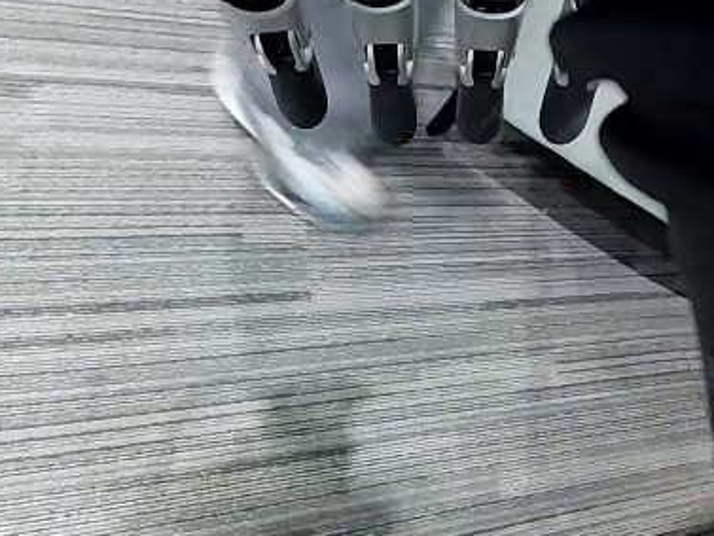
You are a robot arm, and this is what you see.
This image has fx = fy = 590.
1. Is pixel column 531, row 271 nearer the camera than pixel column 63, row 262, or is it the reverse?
pixel column 63, row 262
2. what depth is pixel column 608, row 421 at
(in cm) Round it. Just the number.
61
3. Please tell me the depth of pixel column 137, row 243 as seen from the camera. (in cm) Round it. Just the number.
60
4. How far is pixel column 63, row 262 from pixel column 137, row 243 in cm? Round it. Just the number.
6
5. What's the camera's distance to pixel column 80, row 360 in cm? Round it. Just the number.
55
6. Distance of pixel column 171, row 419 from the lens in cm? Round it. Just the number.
54
